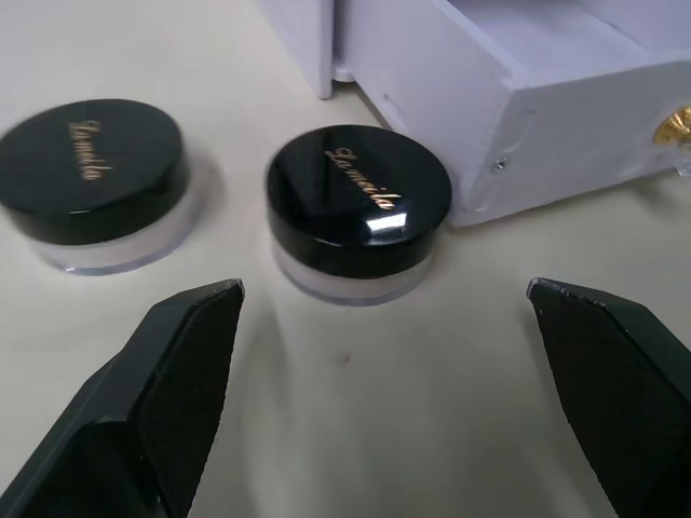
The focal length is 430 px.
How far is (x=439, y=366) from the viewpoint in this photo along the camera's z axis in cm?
10.8

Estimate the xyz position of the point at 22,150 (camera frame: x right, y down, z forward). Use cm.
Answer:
(-9.0, -3.0, 11.6)

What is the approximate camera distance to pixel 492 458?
9.1cm

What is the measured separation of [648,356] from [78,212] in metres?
0.124

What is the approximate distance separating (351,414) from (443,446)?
0.072 ft

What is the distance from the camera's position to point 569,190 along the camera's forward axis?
0.137m

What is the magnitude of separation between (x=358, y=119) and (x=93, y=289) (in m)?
0.117

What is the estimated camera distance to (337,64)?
173 mm

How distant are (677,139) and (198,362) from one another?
0.151 meters

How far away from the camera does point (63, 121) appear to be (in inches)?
4.88

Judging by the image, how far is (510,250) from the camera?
0.430 ft

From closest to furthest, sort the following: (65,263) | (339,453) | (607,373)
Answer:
(607,373) → (339,453) → (65,263)

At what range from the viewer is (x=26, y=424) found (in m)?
0.094

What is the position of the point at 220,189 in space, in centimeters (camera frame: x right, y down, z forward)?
(-4.3, -2.4, 14.4)

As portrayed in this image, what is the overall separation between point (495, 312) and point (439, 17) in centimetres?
8.0

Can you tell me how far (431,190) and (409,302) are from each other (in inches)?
1.24

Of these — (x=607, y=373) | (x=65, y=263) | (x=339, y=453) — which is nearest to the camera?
(x=607, y=373)

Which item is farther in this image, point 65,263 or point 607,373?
point 65,263

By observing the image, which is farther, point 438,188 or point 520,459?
point 438,188

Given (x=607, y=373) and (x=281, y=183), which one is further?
(x=281, y=183)

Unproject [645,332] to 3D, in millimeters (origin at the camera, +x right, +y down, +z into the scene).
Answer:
(48, 12, 67)

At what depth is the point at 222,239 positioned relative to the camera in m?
0.131

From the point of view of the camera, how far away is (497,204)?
127 millimetres
